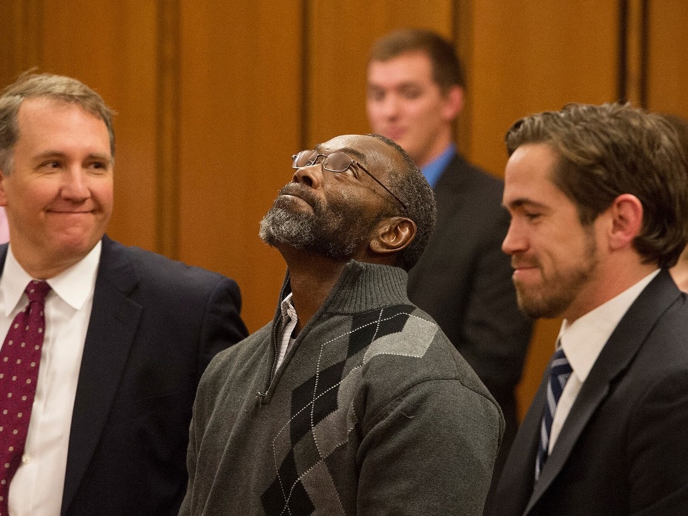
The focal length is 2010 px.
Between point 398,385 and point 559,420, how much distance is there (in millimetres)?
1185

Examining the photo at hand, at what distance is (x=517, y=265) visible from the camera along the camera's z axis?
14.0 feet

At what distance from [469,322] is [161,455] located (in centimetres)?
164

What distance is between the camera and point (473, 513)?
2865 mm

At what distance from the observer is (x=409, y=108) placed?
638 centimetres

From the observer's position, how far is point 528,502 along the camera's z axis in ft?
13.1

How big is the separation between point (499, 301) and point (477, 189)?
486 millimetres

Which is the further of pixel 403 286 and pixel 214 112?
pixel 214 112

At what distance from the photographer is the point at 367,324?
10.6 feet

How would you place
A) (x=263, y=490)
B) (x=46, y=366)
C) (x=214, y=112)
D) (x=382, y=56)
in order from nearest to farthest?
1. (x=263, y=490)
2. (x=46, y=366)
3. (x=382, y=56)
4. (x=214, y=112)

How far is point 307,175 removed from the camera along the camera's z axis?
11.2ft

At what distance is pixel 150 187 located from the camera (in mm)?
8064

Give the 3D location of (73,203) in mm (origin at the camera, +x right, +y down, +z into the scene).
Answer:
(-595, -119, 4429)

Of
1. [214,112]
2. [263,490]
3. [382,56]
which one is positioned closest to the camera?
[263,490]

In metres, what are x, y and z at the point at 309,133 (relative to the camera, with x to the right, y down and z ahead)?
(-0.13, -0.47, 7.58)

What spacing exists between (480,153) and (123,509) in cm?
320

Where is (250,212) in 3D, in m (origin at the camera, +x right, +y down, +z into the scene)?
(-0.36, -0.18, 7.77)

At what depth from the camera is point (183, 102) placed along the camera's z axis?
796 cm

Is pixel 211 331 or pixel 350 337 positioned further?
pixel 211 331

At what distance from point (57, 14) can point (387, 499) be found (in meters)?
5.87

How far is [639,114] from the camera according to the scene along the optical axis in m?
4.19

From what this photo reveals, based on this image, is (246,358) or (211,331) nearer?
(246,358)

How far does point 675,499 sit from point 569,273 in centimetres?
82
